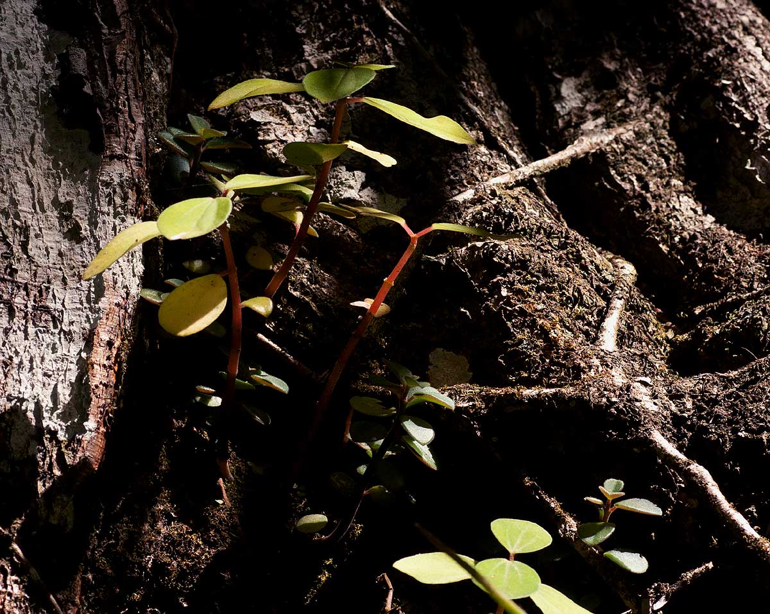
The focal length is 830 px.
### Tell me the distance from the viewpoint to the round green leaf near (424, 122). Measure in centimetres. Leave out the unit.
26.7

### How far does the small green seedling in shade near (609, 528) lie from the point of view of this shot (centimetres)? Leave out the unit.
27.2

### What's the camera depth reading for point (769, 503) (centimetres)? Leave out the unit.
28.4

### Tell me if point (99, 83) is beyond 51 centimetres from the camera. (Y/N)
N

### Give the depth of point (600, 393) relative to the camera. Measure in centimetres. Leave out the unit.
29.8

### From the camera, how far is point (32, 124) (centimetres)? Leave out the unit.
29.3

